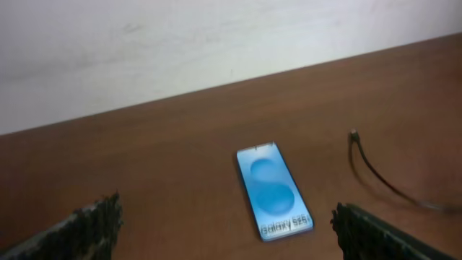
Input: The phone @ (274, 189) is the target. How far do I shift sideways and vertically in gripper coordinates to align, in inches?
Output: 2.6 right / 6.4 down
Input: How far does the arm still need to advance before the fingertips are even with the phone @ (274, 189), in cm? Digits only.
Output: 20.8
